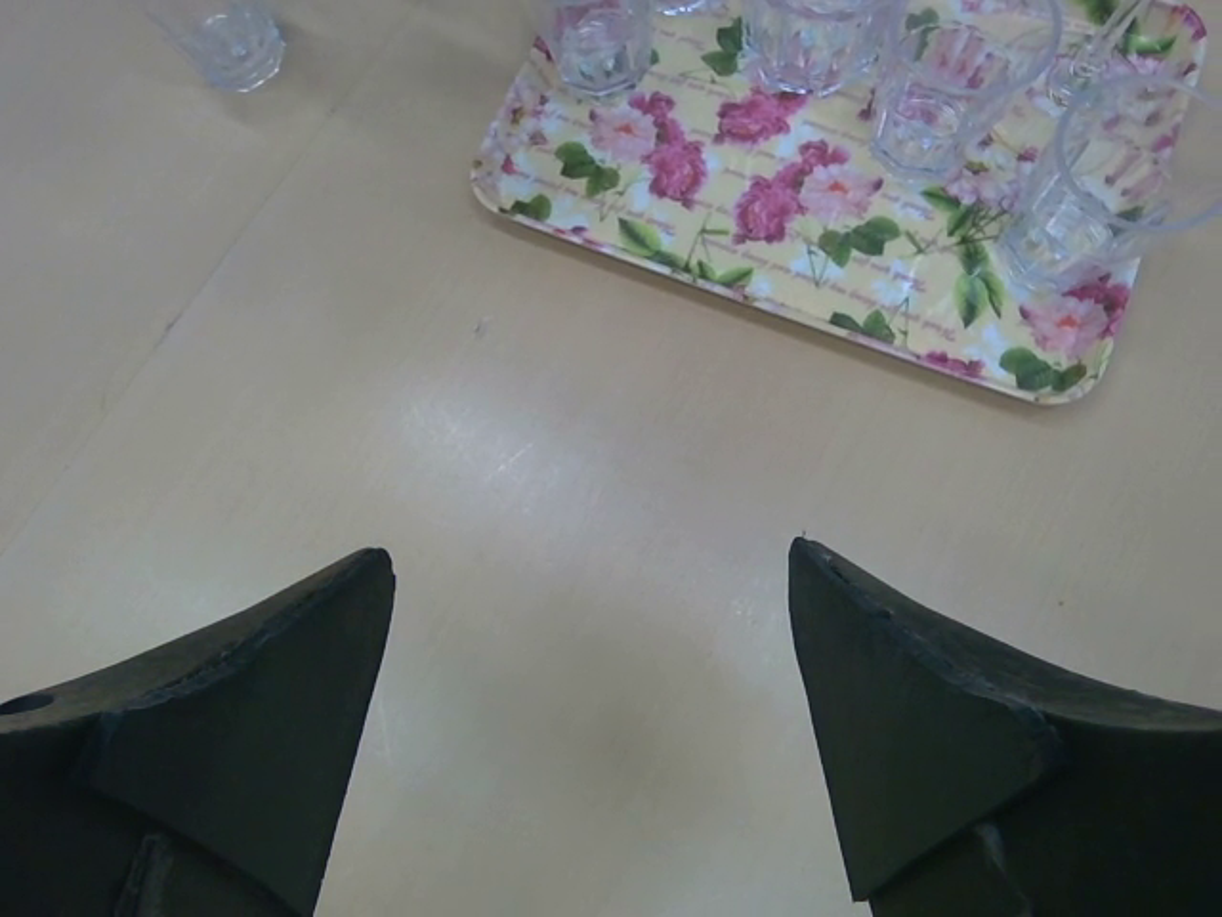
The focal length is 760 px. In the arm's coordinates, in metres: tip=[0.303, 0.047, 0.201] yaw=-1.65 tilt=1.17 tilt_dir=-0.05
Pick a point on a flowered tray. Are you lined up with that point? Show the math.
Flowered tray: at (715, 182)
Where the gripper would land if lowered vertically: (637, 631)
Error right in the image ≈ 0.042 m
Error up in the image ≈ 0.206 m
Image right, in the arm's axes = (cos(yaw), sin(yaw)) = (cos(-1.65), sin(-1.65)) = (-0.079, -0.997)
Image up, in the arm's axes = (-sin(yaw), cos(yaw)) = (0.997, -0.079)
Move = error right · image right + error up · image up = 0.042 · (-0.079, -0.997) + 0.206 · (0.997, -0.079) = (0.202, -0.058) m
Goal = tip + move = (0.303, 0.047) + (0.202, -0.058) = (0.505, -0.011) m
Distance to move = √(0.202² + (-0.058)²) = 0.210 m
Lined up (within 0.02 m)? 0.210 ≥ 0.02, so no
